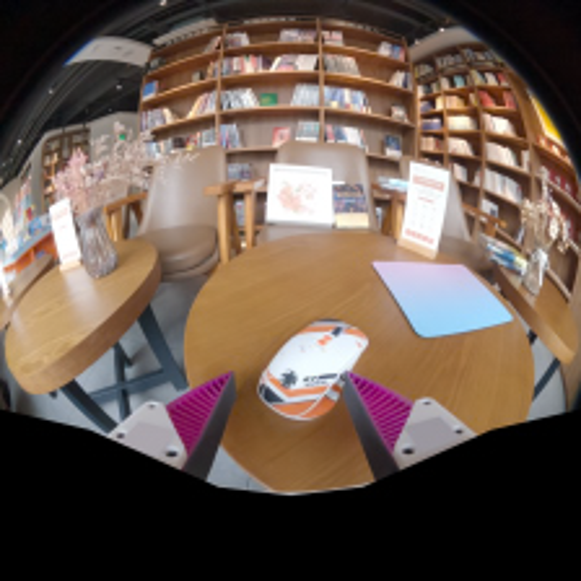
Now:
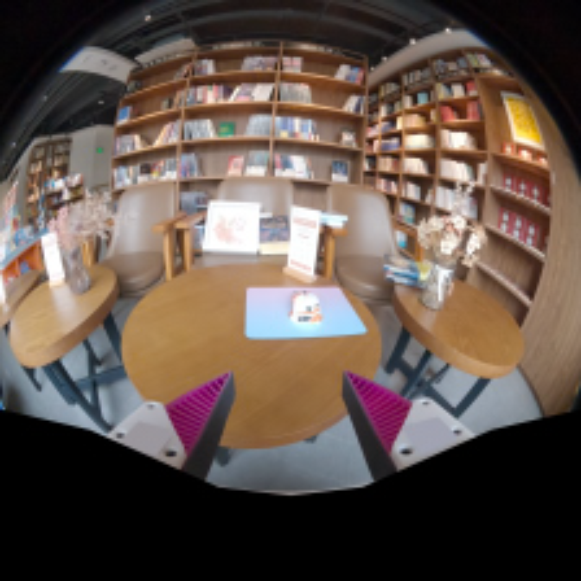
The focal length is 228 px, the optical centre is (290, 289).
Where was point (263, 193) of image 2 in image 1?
[331, 158]
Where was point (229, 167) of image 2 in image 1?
[274, 138]
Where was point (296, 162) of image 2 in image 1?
[350, 133]
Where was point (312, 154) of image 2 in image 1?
[363, 127]
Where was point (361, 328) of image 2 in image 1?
[507, 314]
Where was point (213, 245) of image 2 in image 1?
[279, 214]
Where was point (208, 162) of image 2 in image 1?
[250, 133]
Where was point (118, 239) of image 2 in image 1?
[152, 213]
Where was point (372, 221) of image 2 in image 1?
hidden
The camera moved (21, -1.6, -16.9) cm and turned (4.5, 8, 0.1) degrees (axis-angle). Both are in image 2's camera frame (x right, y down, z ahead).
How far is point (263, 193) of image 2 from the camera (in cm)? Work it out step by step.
In image 1: (331, 158)
Lens distortion: too large to triangulate
Depth ≈ 118.2 cm
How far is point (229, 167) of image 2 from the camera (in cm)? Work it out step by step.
In image 1: (274, 138)
Lens distortion: too large to triangulate
Depth ≈ 194.6 cm
